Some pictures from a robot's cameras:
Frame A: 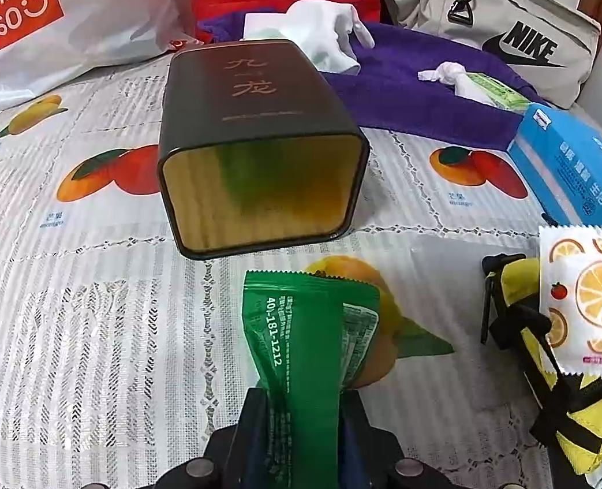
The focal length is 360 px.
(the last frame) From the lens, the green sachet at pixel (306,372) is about 11.0 cm away.
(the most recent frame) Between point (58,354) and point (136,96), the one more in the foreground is point (58,354).
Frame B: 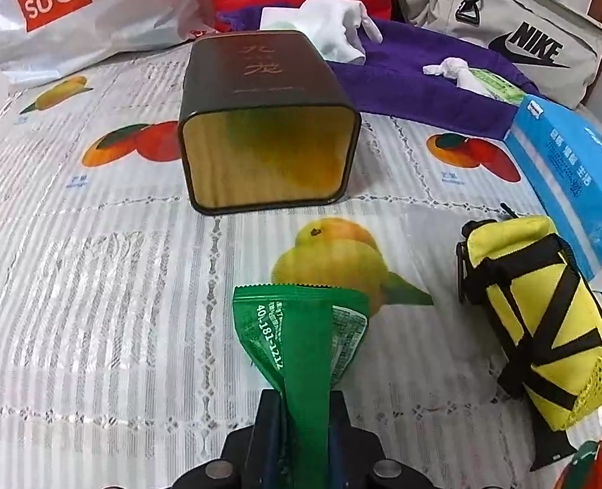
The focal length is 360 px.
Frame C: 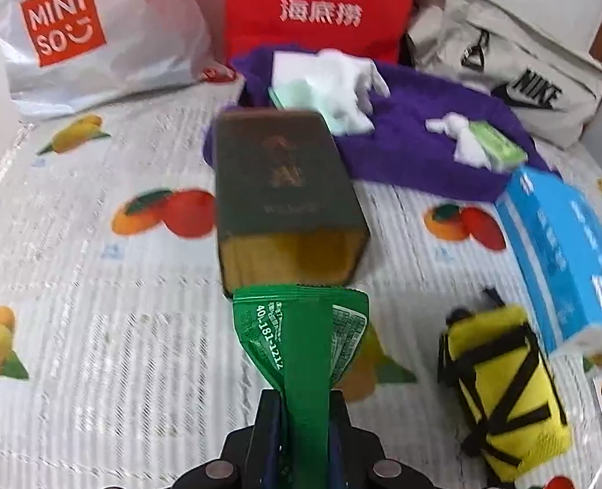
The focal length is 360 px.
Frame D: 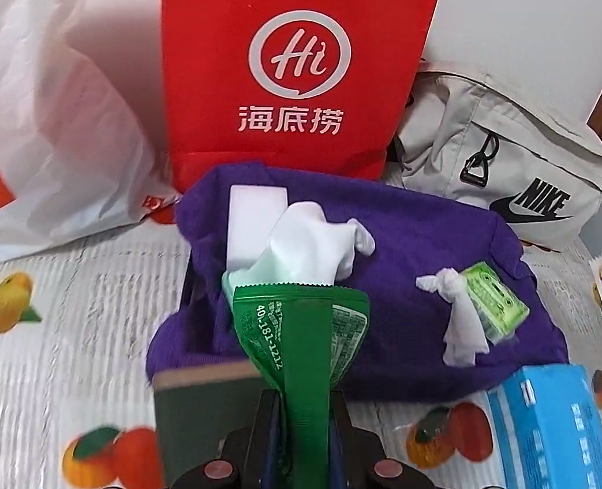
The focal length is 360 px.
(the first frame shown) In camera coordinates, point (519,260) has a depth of 13.7 cm.
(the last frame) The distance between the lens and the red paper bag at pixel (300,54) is 27.1 cm.
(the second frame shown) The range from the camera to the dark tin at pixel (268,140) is 15.5 cm.
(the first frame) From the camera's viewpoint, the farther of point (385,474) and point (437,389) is point (437,389).
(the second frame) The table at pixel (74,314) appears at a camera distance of 13.8 cm.
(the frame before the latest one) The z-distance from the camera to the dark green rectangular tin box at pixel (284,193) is 18.9 cm.
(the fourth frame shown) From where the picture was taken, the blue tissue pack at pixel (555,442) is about 17.4 cm away.
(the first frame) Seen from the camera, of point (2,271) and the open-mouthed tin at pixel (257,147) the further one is point (2,271).
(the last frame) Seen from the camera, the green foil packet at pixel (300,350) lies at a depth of 11.2 cm.
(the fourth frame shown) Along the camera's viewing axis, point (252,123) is 31.6 cm out.
